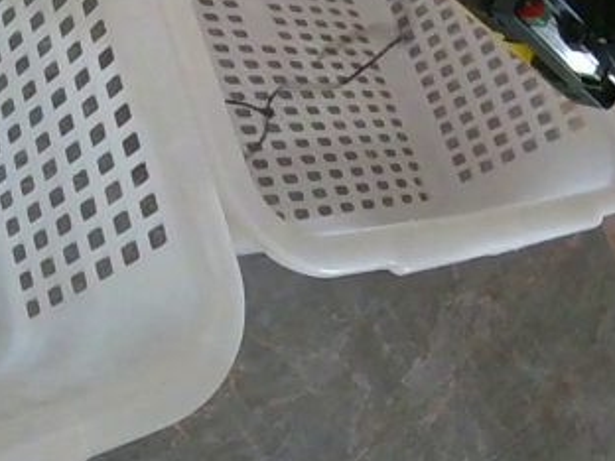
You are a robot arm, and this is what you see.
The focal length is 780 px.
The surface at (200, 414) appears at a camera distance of 12.8 inches.
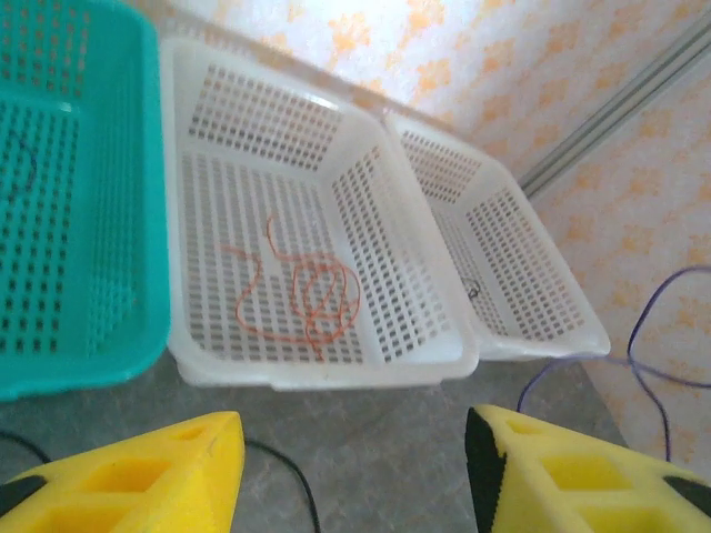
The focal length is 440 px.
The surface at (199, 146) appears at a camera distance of 18.7 inches.
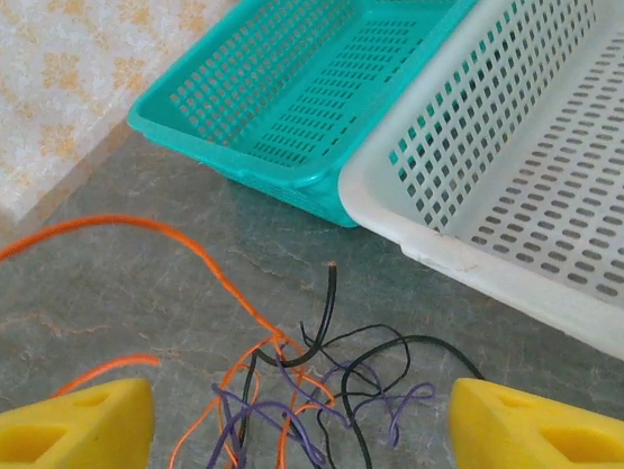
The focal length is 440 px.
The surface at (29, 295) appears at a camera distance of 18.7 inches.
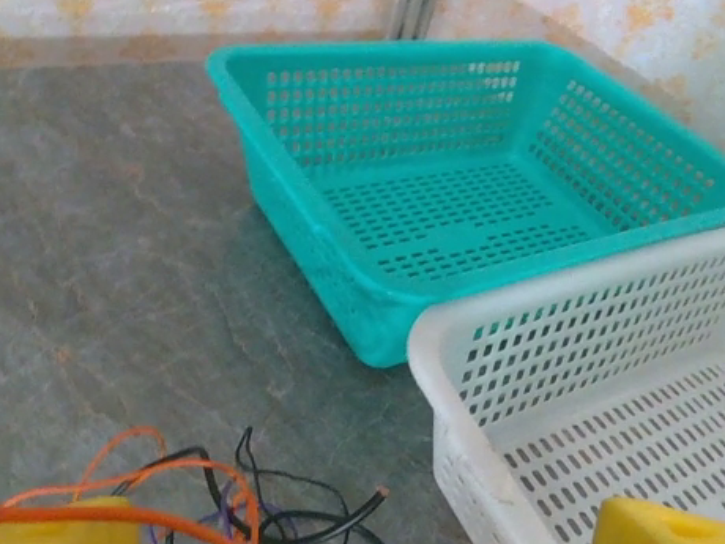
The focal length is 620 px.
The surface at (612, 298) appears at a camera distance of 14.0 inches.
